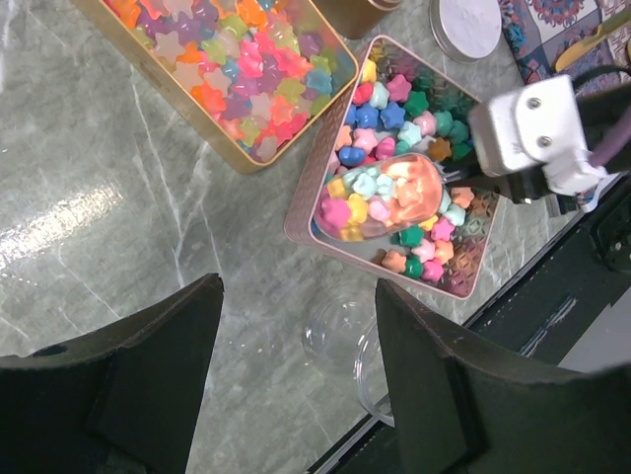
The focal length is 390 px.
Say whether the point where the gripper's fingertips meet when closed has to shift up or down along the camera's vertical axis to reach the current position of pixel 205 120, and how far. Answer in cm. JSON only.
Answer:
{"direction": "up", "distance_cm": 9.7}

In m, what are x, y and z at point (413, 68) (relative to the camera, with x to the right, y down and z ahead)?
(0.085, -0.146, 0.327)

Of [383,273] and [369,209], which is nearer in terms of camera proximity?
[369,209]

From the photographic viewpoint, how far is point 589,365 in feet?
1.599

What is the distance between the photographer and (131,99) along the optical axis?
0.271 m

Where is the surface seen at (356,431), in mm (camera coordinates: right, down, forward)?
(39, 178, 357)

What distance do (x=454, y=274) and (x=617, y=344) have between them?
330mm

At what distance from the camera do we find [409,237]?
13.83 inches

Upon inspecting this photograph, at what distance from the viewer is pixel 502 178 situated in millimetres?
270

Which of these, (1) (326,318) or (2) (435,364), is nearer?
(2) (435,364)

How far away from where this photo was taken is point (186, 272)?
29.0 centimetres

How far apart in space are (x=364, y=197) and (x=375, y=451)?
23.9cm

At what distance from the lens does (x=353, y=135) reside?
33.3 centimetres

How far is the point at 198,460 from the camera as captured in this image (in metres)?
0.298

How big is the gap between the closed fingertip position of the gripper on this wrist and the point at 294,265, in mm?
176

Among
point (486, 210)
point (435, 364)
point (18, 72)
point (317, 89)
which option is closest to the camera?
point (435, 364)

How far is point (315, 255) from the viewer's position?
332 millimetres

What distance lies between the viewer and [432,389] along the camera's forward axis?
0.082 metres

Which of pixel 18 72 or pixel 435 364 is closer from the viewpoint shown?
pixel 435 364

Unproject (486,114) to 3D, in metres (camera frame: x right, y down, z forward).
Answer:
(0.091, -0.066, 0.202)

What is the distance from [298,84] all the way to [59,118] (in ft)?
0.556

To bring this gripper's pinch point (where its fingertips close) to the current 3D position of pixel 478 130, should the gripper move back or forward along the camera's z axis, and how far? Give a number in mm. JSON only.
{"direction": "forward", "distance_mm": 62}

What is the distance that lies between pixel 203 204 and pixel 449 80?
0.231 m

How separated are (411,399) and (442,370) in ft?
0.092

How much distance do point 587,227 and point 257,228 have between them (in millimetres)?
423

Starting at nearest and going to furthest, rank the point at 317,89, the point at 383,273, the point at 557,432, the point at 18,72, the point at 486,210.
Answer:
1. the point at 557,432
2. the point at 18,72
3. the point at 317,89
4. the point at 383,273
5. the point at 486,210

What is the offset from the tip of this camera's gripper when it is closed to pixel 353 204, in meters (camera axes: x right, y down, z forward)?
(0.037, -0.045, 0.153)
